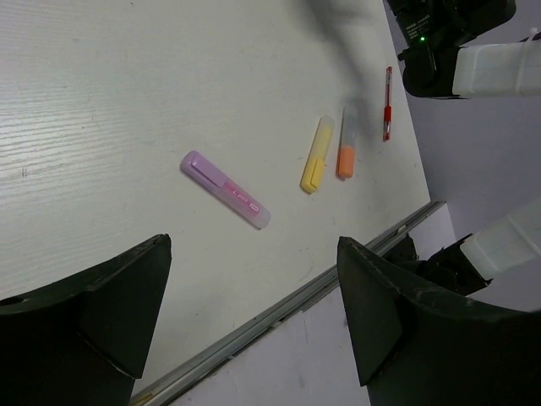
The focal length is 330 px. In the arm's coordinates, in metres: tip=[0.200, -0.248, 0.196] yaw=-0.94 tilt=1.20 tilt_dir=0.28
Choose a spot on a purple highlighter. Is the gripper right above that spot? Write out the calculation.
Purple highlighter: pixel (196, 165)
Going straight down, the gripper lands at: (118, 254)
Error right in the picture ≈ 0.060 m
Error up in the picture ≈ 0.087 m
Picture right, in the arm's axes = (cos(yaw), sin(yaw)) = (cos(-0.94), sin(-0.94)) = (0.590, -0.808)
Picture up, in the arm's axes = (-sin(yaw), cos(yaw)) = (0.808, 0.590)
Move = error right × picture right + error up × picture up = 0.060 × (0.590, -0.808) + 0.087 × (0.808, 0.590) = (0.106, 0.003) m
Goal = tip + move = (0.200, -0.248) + (0.106, 0.003) = (0.306, -0.245) m
Length of the move = √(0.106² + 0.003²) = 0.106 m
Lined up (within 0.02 m)? 0.106 ≥ 0.02, so no
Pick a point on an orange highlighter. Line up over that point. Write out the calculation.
Orange highlighter: pixel (347, 154)
Going straight down, the gripper lands at: (118, 254)
Error right in the picture ≈ 0.299 m
Error up in the picture ≈ 0.152 m
Picture right, in the arm's axes = (cos(yaw), sin(yaw)) = (cos(-0.94), sin(-0.94)) = (0.590, -0.808)
Picture up, in the arm's axes = (-sin(yaw), cos(yaw)) = (0.808, 0.590)
Move = error right × picture right + error up × picture up = 0.299 × (0.590, -0.808) + 0.152 × (0.808, 0.590) = (0.299, -0.152) m
Goal = tip + move = (0.200, -0.248) + (0.299, -0.152) = (0.499, -0.400) m
Length of the move = √(0.299² + (-0.152)²) = 0.335 m
Lined up already (within 0.02 m)? 0.335 ≥ 0.02, so no
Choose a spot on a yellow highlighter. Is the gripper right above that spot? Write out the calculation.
Yellow highlighter: pixel (314, 169)
Going straight down, the gripper lands at: (118, 254)
Error right in the picture ≈ 0.232 m
Error up in the picture ≈ 0.116 m
Picture right, in the arm's axes = (cos(yaw), sin(yaw)) = (cos(-0.94), sin(-0.94)) = (0.590, -0.808)
Picture up, in the arm's axes = (-sin(yaw), cos(yaw)) = (0.808, 0.590)
Move = error right × picture right + error up × picture up = 0.232 × (0.590, -0.808) + 0.116 × (0.808, 0.590) = (0.231, -0.119) m
Goal = tip + move = (0.200, -0.248) + (0.231, -0.119) = (0.431, -0.367) m
Length of the move = √(0.231² + (-0.119)²) = 0.260 m
Lined up (within 0.02 m)? 0.260 ≥ 0.02, so no
